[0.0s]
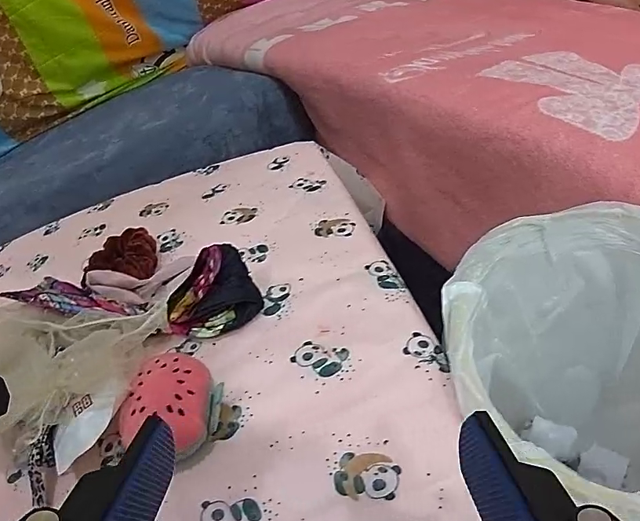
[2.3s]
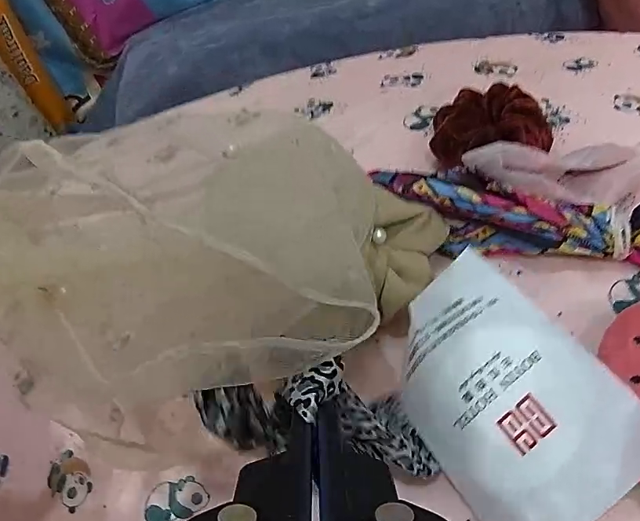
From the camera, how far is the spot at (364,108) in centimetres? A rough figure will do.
35 cm
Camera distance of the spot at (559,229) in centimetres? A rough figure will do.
20 cm
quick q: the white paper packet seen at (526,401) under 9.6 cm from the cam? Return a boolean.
False
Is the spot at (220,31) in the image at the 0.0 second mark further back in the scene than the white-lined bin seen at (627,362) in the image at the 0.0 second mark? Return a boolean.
True
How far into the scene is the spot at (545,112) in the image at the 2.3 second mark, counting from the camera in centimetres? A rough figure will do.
30 cm
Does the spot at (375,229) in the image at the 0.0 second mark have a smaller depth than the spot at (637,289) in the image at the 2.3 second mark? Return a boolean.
False
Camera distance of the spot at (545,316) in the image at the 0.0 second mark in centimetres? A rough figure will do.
39 cm
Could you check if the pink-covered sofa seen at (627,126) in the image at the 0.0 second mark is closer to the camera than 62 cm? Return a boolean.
True
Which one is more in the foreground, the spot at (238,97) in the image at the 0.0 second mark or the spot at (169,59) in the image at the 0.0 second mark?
The spot at (238,97) in the image at the 0.0 second mark
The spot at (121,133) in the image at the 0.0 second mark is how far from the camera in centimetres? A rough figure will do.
82 cm
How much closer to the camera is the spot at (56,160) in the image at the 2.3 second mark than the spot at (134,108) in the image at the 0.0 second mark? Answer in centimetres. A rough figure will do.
78 cm
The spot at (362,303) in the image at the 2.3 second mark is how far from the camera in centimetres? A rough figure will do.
16 cm
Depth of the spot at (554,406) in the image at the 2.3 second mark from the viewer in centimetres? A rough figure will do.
13 cm
